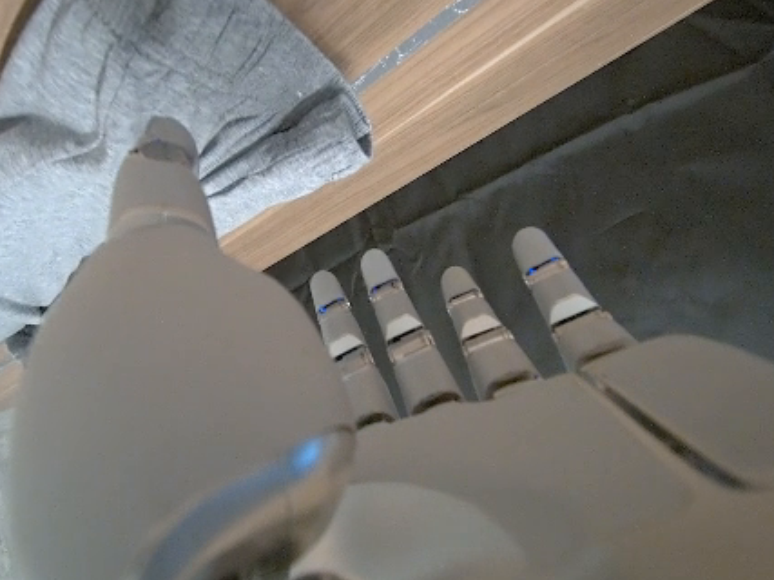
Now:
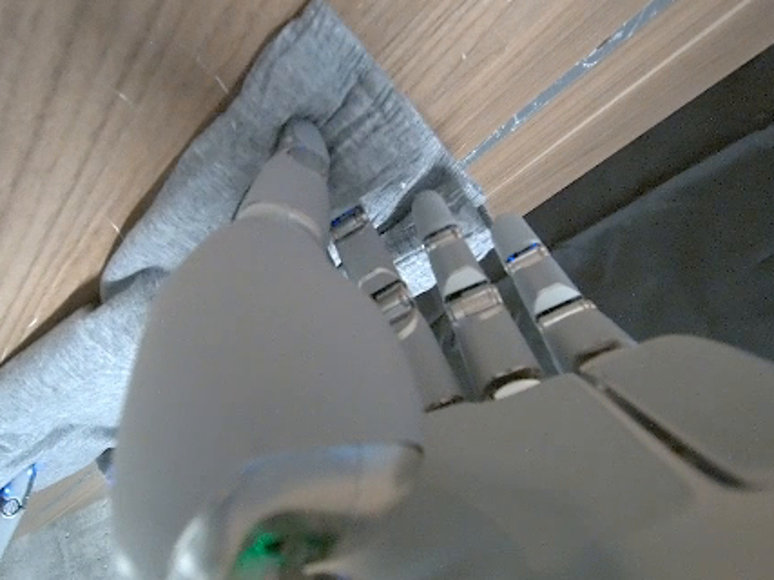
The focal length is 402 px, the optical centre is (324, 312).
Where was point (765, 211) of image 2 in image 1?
[621, 182]
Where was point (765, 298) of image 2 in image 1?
[608, 256]
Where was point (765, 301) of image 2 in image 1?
[608, 259]
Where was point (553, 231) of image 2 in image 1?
[462, 181]
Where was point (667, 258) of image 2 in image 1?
[544, 215]
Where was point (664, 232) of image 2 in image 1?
[545, 192]
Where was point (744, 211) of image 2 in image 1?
[606, 180]
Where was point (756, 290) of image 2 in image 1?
[603, 249]
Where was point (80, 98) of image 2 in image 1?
out of view
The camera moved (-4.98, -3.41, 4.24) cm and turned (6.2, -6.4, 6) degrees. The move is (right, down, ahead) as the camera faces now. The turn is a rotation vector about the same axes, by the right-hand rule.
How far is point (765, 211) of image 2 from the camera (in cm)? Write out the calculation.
In image 1: (621, 182)
Lens distortion: small, but non-square pixels can throw off triangulation
Estimated depth ≈ 37.4 cm
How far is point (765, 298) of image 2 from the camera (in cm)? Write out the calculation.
In image 1: (608, 256)
Lens distortion: small
Without the rotation = (608, 256) rotated by (-6.2, 6.4, -6) degrees = (671, 263)
Shift in x = 671 - 765 = -94 px
Pixels from centre = 671 - 324 = 347 px
Depth = (focal length * move right - pixels from centre * move ahead) / shift = (402 * (-4.98) - 347 * 4.24) / (-94) = (-2001.96 - 1471.28) / (-94) = -3473.24 / (-94) = 36.9 cm
